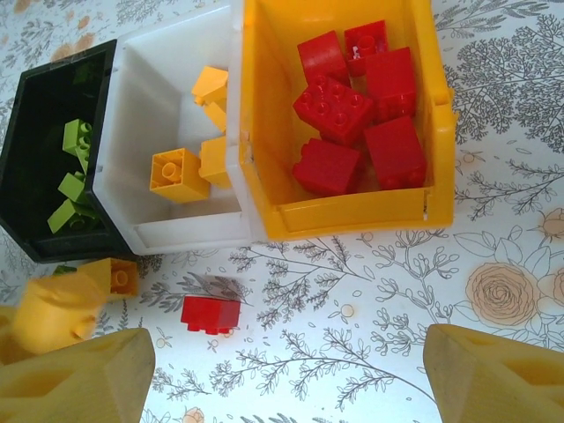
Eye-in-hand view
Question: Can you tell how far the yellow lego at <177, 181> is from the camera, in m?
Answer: About 0.281m

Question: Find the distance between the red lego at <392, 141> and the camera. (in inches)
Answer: About 8.9in

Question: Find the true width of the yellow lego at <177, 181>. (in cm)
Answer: About 3.8cm

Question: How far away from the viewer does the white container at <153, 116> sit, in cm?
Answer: About 31.1cm

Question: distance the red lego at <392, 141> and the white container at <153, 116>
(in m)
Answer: About 0.212m

